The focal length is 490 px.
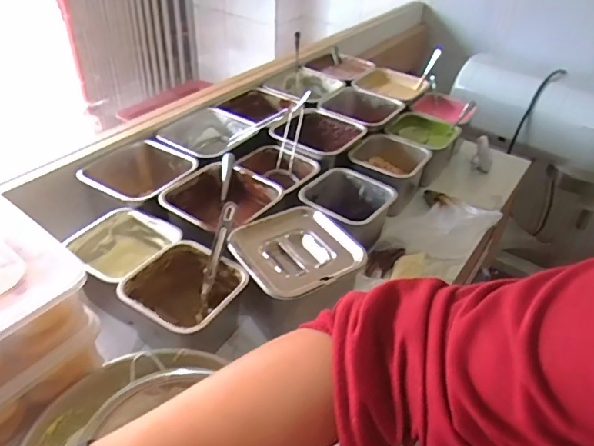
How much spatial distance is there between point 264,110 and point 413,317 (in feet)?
2.39

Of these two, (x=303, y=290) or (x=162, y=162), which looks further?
(x=162, y=162)

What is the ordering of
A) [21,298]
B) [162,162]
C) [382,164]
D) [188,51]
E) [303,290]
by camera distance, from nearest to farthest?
[21,298], [303,290], [162,162], [382,164], [188,51]

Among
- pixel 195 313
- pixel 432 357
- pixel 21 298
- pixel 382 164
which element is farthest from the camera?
pixel 382 164

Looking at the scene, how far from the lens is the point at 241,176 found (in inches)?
28.26

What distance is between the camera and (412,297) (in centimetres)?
31.0

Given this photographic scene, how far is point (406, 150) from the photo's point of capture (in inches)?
32.73

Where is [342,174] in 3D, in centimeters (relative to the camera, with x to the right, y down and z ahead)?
(6.9, -7.4, 75.1)

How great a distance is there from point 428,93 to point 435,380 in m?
0.77

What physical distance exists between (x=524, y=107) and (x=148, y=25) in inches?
50.60

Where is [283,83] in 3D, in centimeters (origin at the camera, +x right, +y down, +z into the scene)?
(-2.9, -29.8, 104.1)

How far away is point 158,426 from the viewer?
0.986 feet

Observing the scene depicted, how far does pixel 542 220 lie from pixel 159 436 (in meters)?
1.25

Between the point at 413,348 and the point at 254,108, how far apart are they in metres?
0.74

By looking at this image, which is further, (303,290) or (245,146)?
(245,146)

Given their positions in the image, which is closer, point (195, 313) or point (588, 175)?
point (195, 313)

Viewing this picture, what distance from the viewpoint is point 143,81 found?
1752 millimetres

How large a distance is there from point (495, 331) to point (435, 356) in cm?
3.7

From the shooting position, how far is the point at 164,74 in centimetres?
180.8

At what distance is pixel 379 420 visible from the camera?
29.1 cm

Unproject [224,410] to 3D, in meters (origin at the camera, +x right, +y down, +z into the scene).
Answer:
(-0.044, 0.114, 0.297)

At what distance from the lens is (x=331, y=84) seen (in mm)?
1012

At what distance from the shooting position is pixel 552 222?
4.128ft
